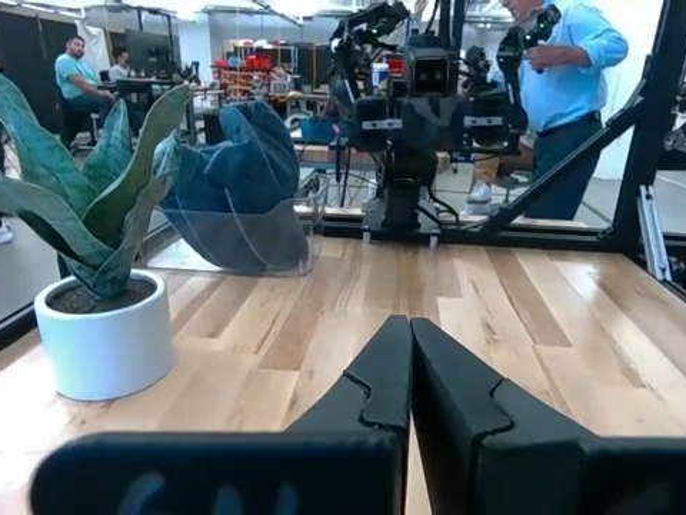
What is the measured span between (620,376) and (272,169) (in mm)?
463

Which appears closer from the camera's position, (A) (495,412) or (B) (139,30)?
(A) (495,412)

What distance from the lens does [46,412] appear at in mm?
371

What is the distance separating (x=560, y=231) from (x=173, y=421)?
2.254 feet

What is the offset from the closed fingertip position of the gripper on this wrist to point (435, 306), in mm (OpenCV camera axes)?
(94, 39, 443)

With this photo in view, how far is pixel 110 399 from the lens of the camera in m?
0.384

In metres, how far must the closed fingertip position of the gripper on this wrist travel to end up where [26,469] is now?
0.335

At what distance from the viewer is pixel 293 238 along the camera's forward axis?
64.0 centimetres

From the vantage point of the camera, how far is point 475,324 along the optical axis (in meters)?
0.509

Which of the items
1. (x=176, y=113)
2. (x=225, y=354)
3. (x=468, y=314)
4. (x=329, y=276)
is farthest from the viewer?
(x=329, y=276)

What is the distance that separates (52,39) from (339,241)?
438.8cm

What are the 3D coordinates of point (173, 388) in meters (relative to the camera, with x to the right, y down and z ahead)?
(-0.142, 0.110, 0.399)

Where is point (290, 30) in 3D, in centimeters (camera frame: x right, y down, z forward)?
(-43.8, -193.9, 400.2)

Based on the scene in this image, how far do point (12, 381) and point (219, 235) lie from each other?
284 mm

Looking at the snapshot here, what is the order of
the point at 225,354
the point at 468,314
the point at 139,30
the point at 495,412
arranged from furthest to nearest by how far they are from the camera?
the point at 139,30, the point at 468,314, the point at 225,354, the point at 495,412

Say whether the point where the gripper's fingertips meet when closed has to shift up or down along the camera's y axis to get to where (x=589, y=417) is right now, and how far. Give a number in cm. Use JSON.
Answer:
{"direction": "down", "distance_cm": 11.1}

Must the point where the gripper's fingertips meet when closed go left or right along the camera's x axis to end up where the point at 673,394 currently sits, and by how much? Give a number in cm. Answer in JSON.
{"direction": "right", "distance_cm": 27.8}

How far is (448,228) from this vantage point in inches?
30.37

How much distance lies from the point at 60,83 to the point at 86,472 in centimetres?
485.3

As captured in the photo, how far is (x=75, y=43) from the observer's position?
399.2cm

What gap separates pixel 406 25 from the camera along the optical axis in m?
0.624

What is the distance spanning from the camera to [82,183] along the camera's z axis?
36.3 cm

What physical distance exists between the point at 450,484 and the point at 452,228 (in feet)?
2.380

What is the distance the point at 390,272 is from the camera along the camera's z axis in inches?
25.41

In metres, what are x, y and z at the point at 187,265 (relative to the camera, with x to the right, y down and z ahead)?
(-0.215, 0.011, 0.663)

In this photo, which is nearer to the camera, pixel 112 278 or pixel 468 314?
pixel 112 278

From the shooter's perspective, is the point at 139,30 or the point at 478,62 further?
the point at 139,30
